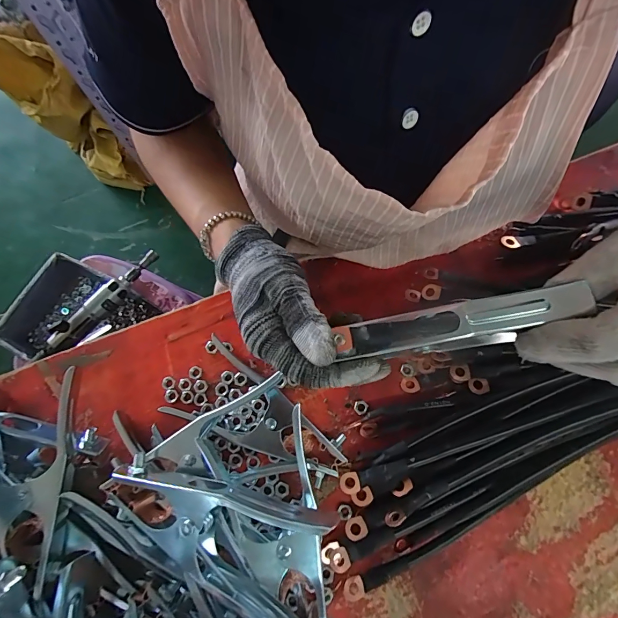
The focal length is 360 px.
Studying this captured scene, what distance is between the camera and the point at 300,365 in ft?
0.74

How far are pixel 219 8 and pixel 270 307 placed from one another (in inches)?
6.23

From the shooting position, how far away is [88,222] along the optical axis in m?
1.25

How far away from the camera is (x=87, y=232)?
1239mm

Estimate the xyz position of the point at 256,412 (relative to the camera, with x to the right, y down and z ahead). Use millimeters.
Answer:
(-47, 94, 331)

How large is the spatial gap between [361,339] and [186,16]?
7.78 inches

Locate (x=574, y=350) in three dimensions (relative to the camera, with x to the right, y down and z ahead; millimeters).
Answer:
(144, 22, 198)

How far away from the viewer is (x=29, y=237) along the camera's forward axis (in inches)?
48.48

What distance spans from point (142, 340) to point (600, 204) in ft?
1.49

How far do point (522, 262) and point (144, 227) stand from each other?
120.5 centimetres

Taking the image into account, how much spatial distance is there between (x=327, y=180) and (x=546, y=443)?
265 mm

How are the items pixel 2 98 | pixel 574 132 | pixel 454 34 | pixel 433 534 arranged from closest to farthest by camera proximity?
1. pixel 454 34
2. pixel 574 132
3. pixel 433 534
4. pixel 2 98

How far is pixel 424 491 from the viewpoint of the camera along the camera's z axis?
27.8cm

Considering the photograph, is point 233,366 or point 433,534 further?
point 233,366

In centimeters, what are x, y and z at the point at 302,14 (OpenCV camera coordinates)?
(-0.3, -14.3, 17.7)

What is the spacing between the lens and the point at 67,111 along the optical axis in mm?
1055

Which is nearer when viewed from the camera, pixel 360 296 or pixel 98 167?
pixel 360 296

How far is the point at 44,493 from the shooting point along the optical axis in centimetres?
27.2

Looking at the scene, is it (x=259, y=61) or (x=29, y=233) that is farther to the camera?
(x=29, y=233)

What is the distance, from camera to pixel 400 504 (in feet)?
0.94

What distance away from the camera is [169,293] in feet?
2.29

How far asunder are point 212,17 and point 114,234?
1.23m

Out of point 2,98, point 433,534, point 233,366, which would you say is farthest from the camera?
point 2,98
